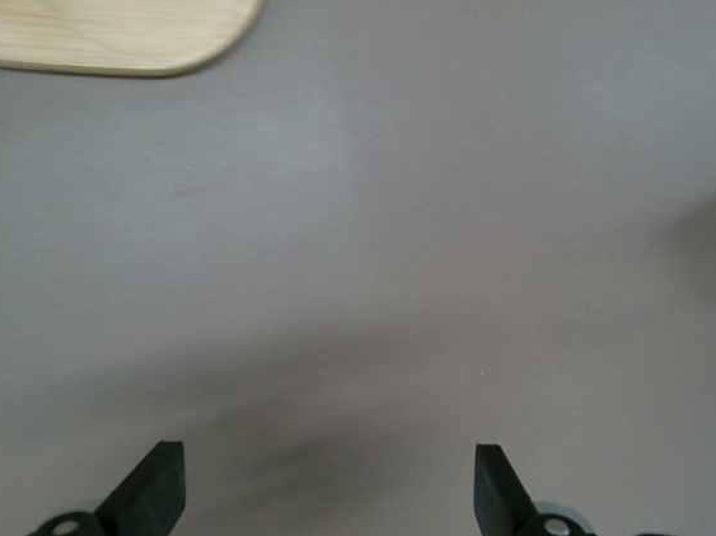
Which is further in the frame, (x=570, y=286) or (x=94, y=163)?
(x=570, y=286)

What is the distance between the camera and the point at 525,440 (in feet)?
1.11

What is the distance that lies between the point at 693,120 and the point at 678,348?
170 mm

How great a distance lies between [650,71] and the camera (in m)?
0.35

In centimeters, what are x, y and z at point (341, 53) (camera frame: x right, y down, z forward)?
(-1.0, -13.3, 30.6)

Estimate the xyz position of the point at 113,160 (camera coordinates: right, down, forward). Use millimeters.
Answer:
(-139, -61, 281)

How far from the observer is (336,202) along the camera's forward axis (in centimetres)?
30.7

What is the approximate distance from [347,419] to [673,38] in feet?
1.17

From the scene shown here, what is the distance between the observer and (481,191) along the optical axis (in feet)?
1.07

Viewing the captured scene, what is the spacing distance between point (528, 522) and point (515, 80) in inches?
11.63

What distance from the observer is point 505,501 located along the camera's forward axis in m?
0.12

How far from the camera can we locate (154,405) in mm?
288

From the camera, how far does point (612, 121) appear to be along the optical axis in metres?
0.35

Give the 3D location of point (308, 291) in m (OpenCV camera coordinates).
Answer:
(-0.031, 0.015, 0.305)

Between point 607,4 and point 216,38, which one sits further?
point 607,4

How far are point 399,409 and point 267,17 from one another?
257 millimetres

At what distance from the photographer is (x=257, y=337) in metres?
0.30

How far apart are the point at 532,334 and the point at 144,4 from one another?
0.31 metres

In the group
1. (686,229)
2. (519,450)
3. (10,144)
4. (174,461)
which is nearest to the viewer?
(174,461)

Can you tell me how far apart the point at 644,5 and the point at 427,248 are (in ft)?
0.78

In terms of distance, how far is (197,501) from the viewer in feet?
0.97

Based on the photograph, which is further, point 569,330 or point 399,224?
point 569,330

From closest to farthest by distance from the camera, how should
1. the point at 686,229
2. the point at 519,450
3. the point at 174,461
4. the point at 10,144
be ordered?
the point at 174,461 < the point at 10,144 < the point at 519,450 < the point at 686,229
